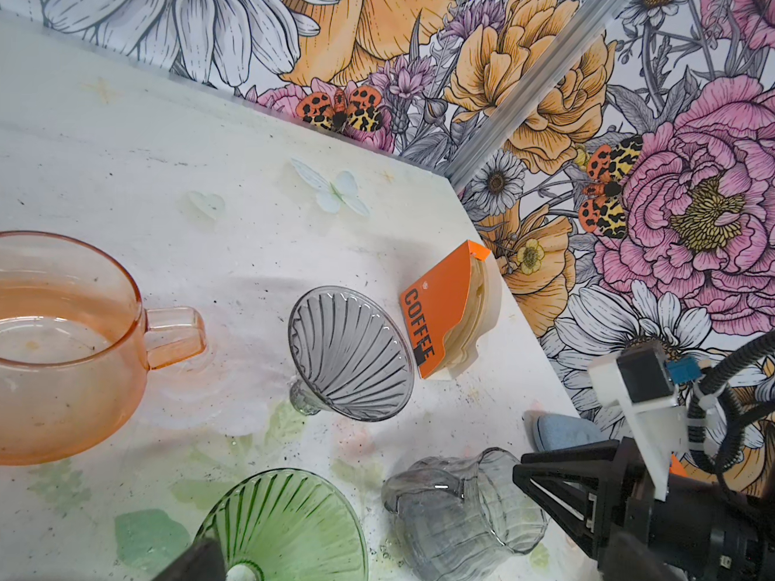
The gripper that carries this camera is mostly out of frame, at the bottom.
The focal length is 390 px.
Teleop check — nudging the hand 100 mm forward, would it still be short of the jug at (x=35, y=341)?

Yep.

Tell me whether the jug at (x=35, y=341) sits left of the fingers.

Yep.

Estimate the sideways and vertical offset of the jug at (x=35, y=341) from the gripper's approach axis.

238 mm left, 26 mm down.

